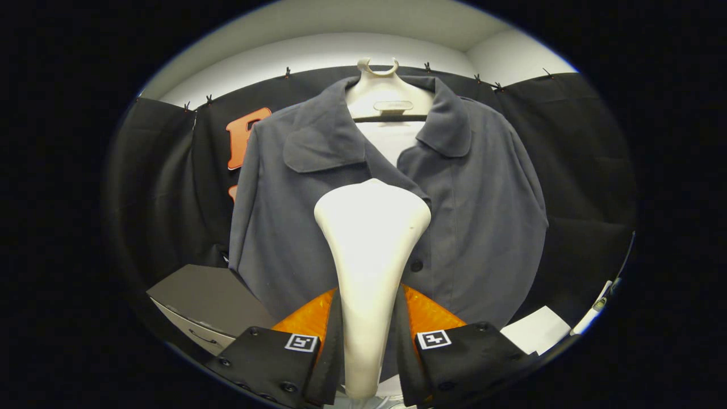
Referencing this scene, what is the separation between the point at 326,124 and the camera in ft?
0.619

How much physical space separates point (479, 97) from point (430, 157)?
1.250m

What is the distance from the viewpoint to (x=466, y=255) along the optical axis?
0.210m

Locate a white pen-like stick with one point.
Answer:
(593,309)

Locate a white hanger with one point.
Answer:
[381,91]

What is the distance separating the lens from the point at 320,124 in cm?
19.1

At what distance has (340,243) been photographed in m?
0.133

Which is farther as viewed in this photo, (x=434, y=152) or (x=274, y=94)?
(x=274, y=94)

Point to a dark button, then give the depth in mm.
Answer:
(416, 265), 205 mm

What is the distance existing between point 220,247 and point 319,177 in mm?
1217

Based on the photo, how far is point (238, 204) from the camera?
0.646 ft

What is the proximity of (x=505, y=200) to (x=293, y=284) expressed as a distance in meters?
0.309

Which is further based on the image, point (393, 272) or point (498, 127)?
point (498, 127)

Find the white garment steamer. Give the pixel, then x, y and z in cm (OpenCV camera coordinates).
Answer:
(370,238), at (0.2, 2.2, 13.2)

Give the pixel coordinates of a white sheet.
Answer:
(537, 329)

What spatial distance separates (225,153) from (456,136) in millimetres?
1148

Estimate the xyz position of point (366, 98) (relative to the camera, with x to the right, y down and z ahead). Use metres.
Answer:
(-0.002, -0.179, 0.212)

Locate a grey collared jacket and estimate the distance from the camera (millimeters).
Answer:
[483,216], 209 millimeters

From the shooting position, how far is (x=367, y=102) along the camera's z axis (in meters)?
0.211

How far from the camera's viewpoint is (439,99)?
191 millimetres

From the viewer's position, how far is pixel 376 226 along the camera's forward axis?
0.444 ft

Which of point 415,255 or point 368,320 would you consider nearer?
point 368,320

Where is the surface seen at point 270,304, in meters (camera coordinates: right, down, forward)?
(-0.118, 0.129, 0.177)
